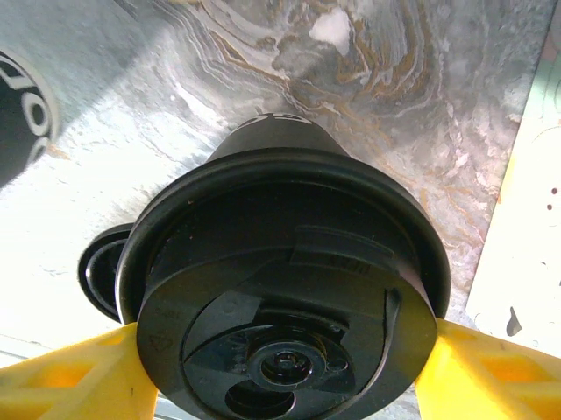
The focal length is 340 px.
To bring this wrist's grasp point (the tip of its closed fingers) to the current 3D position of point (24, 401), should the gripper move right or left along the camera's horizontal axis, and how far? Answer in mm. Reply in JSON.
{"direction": "left", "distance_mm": 45}

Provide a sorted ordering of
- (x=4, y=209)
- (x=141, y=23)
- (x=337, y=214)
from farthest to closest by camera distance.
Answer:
(x=4, y=209) > (x=141, y=23) > (x=337, y=214)

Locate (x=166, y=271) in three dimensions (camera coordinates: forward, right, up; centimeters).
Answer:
(7.0, -2.4, -1.3)

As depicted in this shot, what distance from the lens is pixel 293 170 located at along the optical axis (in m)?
0.075

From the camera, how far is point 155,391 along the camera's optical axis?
8.9 centimetres

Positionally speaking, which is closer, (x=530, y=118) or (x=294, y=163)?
(x=294, y=163)

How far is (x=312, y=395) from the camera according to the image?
0.087 meters

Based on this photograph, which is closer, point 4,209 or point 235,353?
point 235,353

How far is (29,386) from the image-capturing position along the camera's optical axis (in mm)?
64

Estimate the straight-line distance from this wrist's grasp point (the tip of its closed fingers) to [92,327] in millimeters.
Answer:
226

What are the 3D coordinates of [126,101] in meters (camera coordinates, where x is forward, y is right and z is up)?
(0.182, -0.083, 0.058)

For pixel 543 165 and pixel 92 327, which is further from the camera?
pixel 92 327

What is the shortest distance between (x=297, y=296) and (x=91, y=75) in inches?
6.75

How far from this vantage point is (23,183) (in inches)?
7.99

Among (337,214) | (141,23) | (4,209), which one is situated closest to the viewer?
(337,214)

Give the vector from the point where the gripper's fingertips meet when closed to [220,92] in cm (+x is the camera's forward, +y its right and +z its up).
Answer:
(8.8, -3.3, 9.8)

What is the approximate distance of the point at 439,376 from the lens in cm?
7.6

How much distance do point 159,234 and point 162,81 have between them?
126mm

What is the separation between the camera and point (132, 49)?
0.171 m

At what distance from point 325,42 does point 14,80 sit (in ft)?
0.477

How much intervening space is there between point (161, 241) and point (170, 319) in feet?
0.062

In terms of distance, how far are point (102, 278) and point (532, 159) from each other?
262 mm

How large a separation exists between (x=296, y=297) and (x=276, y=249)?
12mm

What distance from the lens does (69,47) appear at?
170 mm

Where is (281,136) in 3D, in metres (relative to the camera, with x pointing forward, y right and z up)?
(0.112, 0.000, 0.024)

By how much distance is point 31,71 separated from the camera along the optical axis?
0.169 meters

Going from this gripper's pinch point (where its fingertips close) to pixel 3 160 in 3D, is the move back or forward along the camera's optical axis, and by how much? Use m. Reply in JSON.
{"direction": "forward", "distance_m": 0.048}
